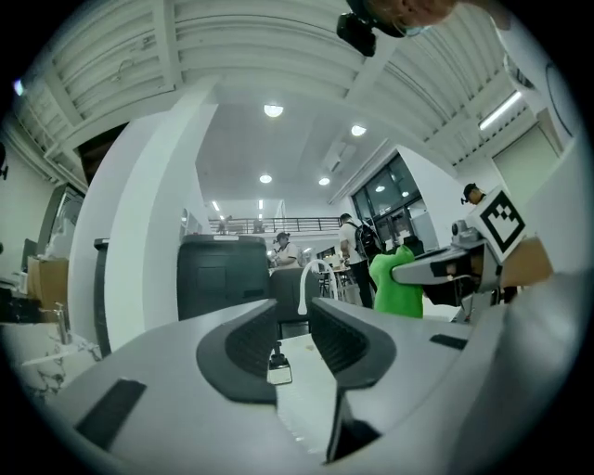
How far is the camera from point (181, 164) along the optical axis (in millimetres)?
550

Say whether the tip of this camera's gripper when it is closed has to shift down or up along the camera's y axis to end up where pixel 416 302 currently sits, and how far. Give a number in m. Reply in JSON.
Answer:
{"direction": "down", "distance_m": 0.042}

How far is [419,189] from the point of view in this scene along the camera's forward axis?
11.034 ft

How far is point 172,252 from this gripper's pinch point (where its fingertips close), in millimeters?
677

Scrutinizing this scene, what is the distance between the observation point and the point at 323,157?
479.6cm

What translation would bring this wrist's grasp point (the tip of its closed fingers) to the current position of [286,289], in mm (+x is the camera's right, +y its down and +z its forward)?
(-69, 361, 851)

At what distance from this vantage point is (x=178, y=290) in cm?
54.6

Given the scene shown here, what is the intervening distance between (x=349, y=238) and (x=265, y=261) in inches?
50.52

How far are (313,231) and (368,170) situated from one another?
11.968 feet

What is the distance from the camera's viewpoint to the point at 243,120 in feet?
10.46

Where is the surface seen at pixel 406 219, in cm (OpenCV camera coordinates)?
(404.7, -48.4, 427.2)

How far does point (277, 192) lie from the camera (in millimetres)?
6440

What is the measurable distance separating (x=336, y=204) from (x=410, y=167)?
4187 mm

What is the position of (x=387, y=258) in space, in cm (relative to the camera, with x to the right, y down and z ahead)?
(14.7, 4.1, 19.6)

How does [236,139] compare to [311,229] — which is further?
[311,229]

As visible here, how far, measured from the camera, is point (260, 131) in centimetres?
361.5

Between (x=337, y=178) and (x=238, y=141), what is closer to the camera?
(x=238, y=141)

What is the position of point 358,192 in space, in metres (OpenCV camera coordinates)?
(3.169, -1.997, 6.410)

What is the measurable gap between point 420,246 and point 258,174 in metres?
5.68

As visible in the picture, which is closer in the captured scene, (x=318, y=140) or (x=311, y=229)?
(x=318, y=140)

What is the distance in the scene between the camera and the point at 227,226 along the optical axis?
18.789ft

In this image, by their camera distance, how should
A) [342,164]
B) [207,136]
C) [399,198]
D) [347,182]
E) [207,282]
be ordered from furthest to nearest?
[347,182] → [342,164] → [399,198] → [207,136] → [207,282]

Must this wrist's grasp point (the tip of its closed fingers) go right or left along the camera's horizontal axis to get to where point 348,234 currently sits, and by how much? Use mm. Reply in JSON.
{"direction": "right", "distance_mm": 696}

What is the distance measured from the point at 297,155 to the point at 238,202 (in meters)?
3.35

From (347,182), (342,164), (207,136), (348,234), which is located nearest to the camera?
(348,234)

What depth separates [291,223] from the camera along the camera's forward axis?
6586mm

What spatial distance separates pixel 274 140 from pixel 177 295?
15.627ft
